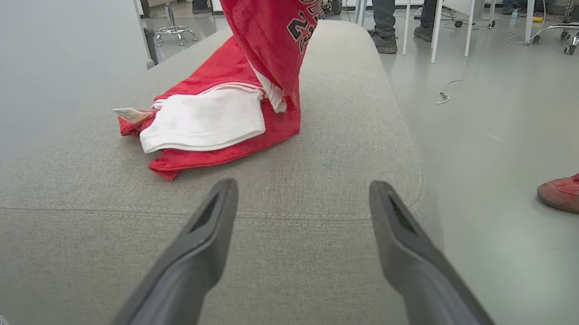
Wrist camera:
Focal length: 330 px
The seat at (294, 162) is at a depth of 0.348 m.
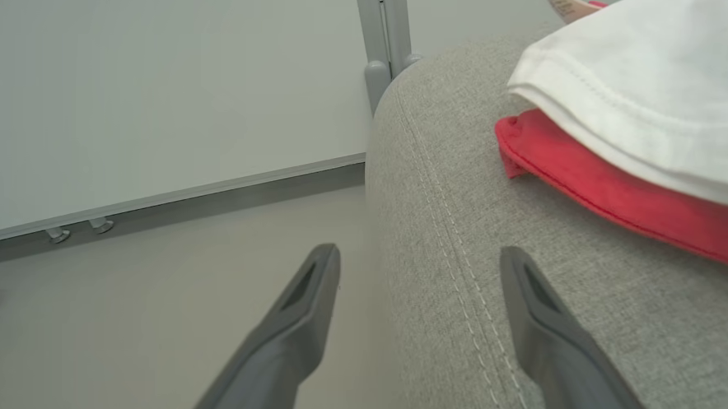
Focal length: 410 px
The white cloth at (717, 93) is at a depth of 0.107 m.
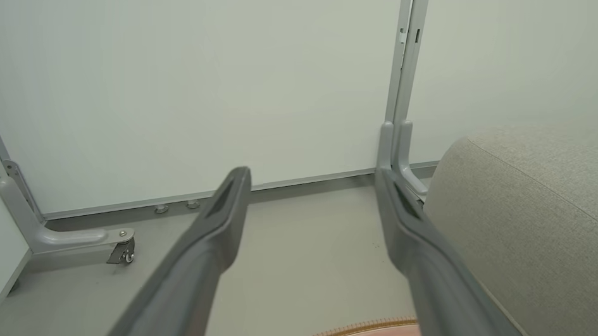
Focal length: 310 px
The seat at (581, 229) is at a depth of 0.401 m.
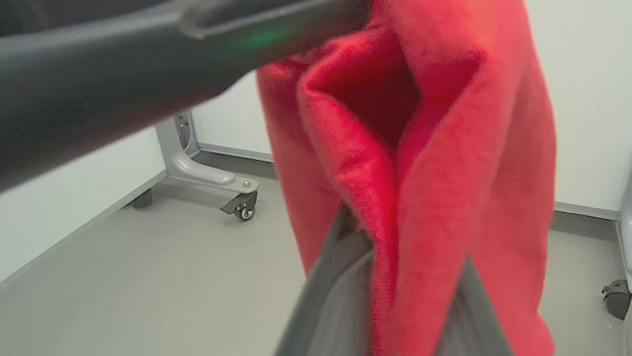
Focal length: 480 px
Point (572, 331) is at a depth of 0.706 m.
